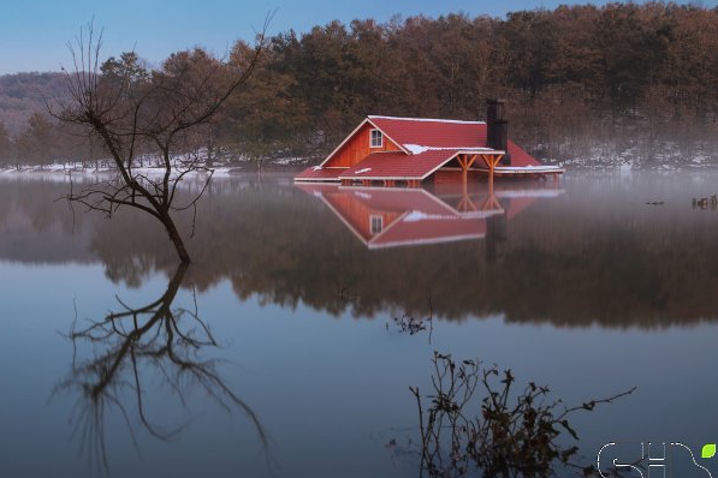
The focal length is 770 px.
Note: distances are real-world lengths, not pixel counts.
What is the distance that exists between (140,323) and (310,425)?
3.63m

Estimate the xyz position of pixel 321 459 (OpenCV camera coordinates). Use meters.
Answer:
(-0.22, 1.27, 4.44)

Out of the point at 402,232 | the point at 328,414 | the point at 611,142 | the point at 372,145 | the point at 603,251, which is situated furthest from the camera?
the point at 611,142

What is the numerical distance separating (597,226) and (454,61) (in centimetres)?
4486

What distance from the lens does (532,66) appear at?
6090cm

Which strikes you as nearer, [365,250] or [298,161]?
[365,250]

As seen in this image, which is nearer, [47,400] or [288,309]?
[47,400]

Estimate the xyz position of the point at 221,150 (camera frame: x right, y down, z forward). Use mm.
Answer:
(-10279, -6622, 57791)

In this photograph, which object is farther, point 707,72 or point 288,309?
point 707,72

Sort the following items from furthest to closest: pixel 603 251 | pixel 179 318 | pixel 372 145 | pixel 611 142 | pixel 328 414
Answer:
pixel 611 142 → pixel 372 145 → pixel 603 251 → pixel 179 318 → pixel 328 414

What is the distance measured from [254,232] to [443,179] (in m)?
18.9

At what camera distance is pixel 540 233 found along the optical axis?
605 inches

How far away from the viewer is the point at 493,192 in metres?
29.2

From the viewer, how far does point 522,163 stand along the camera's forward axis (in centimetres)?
3587

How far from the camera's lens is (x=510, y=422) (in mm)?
4452

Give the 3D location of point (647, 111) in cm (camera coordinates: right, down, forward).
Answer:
(1986, -882, 5383)

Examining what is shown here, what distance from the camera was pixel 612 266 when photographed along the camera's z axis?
11.4 meters

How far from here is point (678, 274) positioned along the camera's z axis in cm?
1070

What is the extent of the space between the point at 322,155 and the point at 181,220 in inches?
1367

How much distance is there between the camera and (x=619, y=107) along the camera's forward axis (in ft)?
187

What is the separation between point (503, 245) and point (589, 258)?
1.80 metres

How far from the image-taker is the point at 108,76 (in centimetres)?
6406

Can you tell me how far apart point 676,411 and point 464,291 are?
14.2 feet
